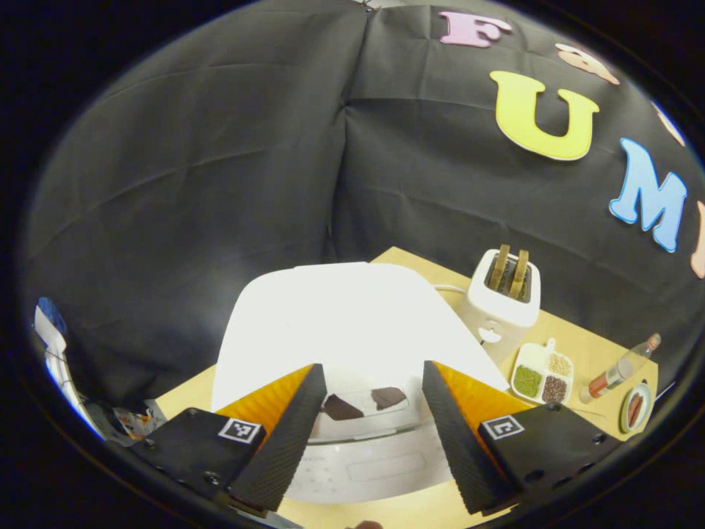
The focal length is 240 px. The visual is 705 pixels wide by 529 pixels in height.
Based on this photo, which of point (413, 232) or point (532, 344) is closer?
point (532, 344)

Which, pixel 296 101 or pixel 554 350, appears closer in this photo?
pixel 554 350

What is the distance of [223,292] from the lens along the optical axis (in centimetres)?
79.5

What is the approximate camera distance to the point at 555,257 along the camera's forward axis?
51.5 cm

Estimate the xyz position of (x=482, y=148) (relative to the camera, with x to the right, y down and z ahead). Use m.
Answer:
(0.368, -0.389, 0.527)

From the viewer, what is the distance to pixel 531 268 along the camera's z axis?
404 mm

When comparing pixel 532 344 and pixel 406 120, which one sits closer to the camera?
pixel 532 344

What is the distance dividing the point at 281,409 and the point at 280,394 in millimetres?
17

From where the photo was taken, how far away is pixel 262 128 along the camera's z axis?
594mm

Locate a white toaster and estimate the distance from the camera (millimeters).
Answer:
(504, 294), 355 millimeters

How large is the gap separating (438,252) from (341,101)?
74.5cm

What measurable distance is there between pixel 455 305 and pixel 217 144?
2.901 feet

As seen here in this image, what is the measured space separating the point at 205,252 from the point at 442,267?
81.2 centimetres

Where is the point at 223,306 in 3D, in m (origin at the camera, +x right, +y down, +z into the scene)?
(-0.516, 0.182, 0.818)

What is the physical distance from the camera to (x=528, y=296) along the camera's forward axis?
1.122ft

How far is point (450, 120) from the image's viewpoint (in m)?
0.536

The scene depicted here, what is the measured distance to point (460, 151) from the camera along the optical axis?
57.1 centimetres

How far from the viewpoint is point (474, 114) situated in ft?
1.586

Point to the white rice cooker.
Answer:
[354, 322]
